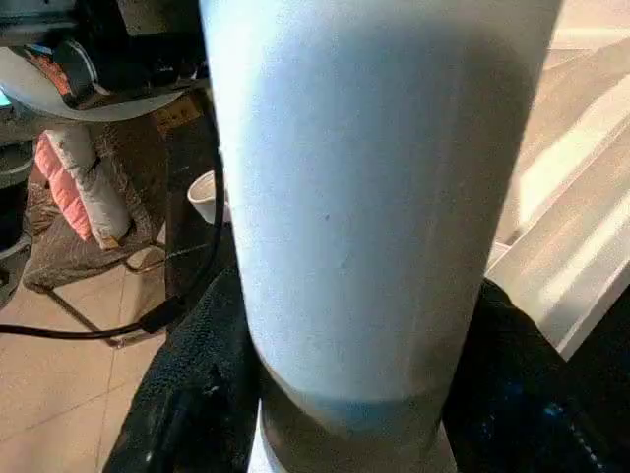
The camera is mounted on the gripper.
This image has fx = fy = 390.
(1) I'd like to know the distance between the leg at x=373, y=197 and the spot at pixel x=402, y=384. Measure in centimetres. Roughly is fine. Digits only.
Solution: 4
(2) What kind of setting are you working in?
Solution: You seem to be indoors, in a cluttered room with a chair and a tiled floor.
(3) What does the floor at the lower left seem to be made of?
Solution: It seems to be made of light-coloured tiles.
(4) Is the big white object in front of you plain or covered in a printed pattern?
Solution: Plain, with a few tiny specks
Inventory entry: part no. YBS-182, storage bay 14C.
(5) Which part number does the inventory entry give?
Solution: YBS-182
